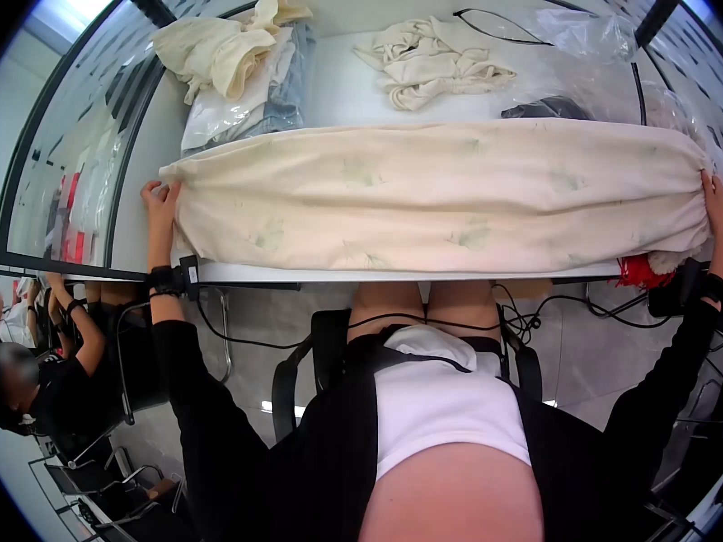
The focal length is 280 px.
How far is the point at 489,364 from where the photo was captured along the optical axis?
1.416 feet

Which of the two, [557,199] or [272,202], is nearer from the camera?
[557,199]

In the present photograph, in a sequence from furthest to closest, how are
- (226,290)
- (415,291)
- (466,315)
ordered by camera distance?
(226,290), (415,291), (466,315)

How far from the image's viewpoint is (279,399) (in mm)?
458

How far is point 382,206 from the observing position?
1.171ft

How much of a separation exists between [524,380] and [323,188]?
460 millimetres

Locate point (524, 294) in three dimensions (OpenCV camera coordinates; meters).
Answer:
(0.619, 0.091, 0.930)

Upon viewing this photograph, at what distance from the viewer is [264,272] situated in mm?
414

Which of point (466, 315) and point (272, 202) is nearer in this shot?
point (272, 202)

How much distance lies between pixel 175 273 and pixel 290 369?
0.920ft

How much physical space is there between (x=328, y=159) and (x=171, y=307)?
0.977 ft

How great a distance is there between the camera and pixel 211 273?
1.329 feet

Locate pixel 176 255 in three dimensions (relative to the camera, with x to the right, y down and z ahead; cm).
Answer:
(-30.5, -2.4, 38.3)

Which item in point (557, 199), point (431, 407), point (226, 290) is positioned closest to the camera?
point (431, 407)

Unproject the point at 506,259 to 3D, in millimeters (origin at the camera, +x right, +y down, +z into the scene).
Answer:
(194, -15, 337)

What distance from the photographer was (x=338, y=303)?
110.0cm

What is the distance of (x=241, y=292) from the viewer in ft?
3.71

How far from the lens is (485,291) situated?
1.774 feet

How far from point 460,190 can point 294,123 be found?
0.24 meters

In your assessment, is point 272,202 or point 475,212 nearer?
point 475,212

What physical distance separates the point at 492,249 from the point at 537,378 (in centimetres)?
27.0

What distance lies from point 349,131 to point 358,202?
0.322ft

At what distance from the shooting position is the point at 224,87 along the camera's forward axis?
290mm
